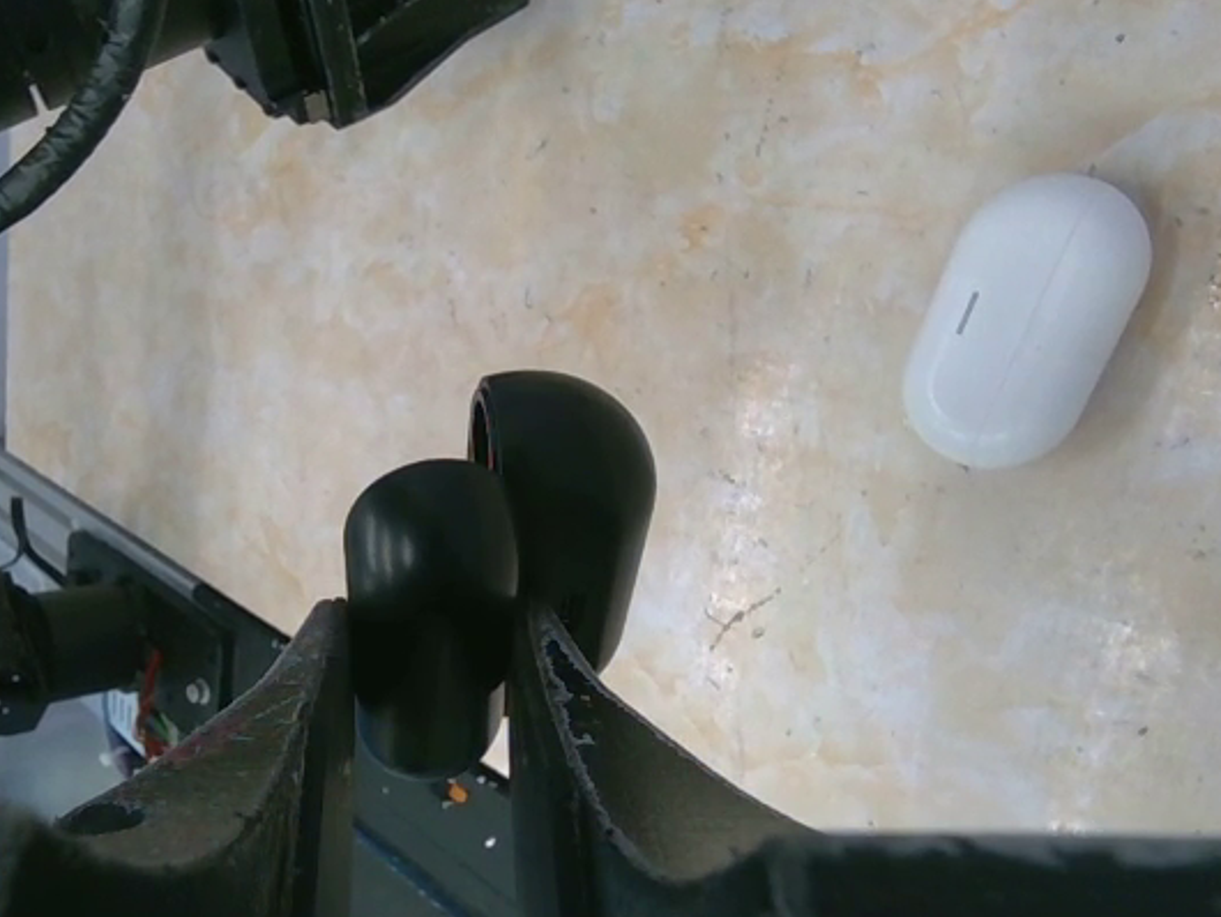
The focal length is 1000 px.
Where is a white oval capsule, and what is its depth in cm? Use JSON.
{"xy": [1047, 268], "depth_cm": 21.1}
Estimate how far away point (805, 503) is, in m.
0.283
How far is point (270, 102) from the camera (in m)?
0.282
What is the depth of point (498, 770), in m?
0.382
